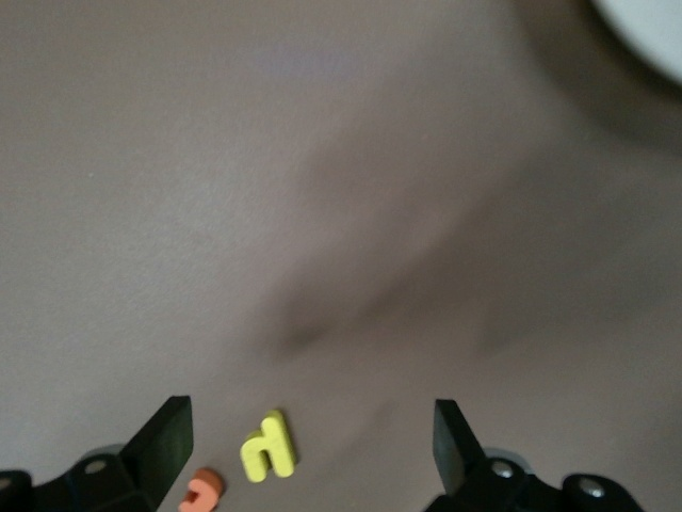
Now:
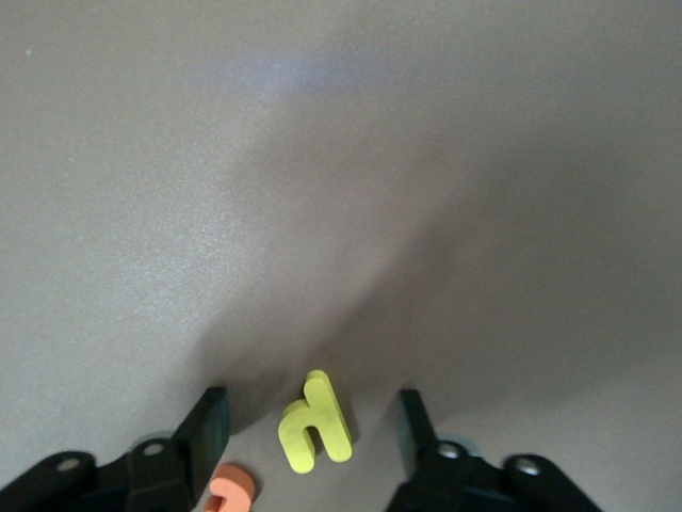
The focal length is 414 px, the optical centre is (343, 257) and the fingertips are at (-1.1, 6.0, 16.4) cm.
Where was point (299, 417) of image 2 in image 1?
[257, 442]
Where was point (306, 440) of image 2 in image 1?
[261, 459]
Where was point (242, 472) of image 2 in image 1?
[213, 475]
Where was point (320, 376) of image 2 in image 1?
[275, 414]
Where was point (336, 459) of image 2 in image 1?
[281, 475]
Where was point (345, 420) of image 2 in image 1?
[292, 448]
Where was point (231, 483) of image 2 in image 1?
[204, 483]
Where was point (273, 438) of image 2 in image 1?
[238, 454]
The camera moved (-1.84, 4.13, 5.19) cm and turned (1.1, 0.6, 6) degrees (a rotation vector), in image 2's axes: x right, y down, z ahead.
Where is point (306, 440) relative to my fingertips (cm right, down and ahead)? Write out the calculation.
In image 1: (261, 459)
Lens distortion: small
With the camera's turn undone = (261, 459) rotated by (-1.1, -0.6, -6) degrees = (278, 477)
Shift in y = 477 - 440 = 37 px
Pixels from centre = 477 - 257 = 220 px
Depth = (focal length · move down - pixels from centre · move ahead) / shift = (414 · 4.13 - 220 · 5.19) / 37 = (1709.82 - 1141.8) / 37 = 568.02 / 37 = 15.4 cm
Right of the camera = (x - centre x) · depth / focal length = (306 - 343) · 15.4 / 414 = -1.4 cm
Down from the camera = (y - centre y) · depth / focal length = (440 - 257) · 15.4 / 414 = 6.8 cm
Offset = (right, down, depth) - fingertips = (-1.4, 6.8, 15.4) - (-1.1, 6.0, 16.4) = (-0.3, 0.8, -1.0) cm
Would closing now pinch that exact spot? yes
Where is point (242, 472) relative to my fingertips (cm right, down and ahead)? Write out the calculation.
In image 1: (213, 475)
Lens distortion: small, but the point shifts too little to triangulate reliably
Estimated depth ≈ 15.4 cm
Right of the camera = (x - centre x) · depth / focal length = (242 - 343) · 15.4 / 414 = -3.8 cm
Down from the camera = (y - centre y) · depth / focal length = (472 - 257) · 15.4 / 414 = 8.0 cm
Offset = (right, down, depth) - fingertips = (-3.8, 8.0, 15.4) - (-1.1, 6.0, 16.4) = (-2.7, 2.0, -1.0) cm
Would closing now pinch that exact spot? no
